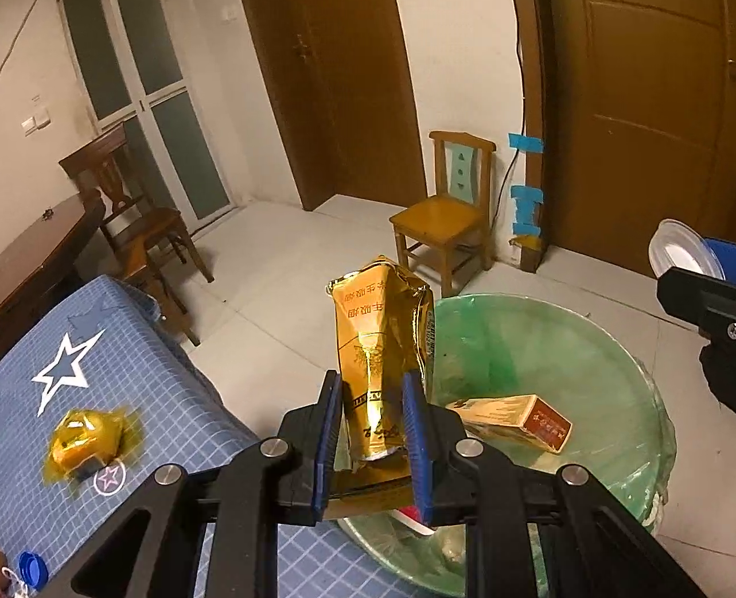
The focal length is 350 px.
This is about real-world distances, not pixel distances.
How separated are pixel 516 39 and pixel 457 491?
113.3cm

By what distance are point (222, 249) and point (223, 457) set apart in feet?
6.36

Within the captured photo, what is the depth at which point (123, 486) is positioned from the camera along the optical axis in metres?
0.21

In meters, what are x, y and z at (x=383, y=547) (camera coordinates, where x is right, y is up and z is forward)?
(0.008, -0.144, 0.167)

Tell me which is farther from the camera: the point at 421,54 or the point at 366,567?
the point at 421,54

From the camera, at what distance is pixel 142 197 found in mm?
1626

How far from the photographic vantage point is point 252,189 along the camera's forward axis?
7.721 feet

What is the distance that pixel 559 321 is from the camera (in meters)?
0.26

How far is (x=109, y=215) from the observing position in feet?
5.15

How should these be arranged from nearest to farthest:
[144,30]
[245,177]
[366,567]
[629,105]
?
[366,567], [629,105], [144,30], [245,177]

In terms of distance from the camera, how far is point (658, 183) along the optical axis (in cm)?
87.4

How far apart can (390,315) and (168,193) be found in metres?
2.36

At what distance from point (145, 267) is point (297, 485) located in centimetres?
134.6

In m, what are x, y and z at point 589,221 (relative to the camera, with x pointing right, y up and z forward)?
(0.873, 0.300, 1.168)

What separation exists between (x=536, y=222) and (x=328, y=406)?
1.23 m

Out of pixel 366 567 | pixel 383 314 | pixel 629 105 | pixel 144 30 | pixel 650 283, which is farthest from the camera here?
pixel 144 30

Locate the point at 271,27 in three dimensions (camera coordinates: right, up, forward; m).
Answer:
(-0.507, 1.397, 1.369)

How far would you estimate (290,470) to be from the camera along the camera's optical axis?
0.248 ft

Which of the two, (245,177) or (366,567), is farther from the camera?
(245,177)

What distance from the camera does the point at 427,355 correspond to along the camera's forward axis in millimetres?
140

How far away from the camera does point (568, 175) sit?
1.11m

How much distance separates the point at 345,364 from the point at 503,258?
1.34m

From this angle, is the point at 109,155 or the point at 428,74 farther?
the point at 109,155
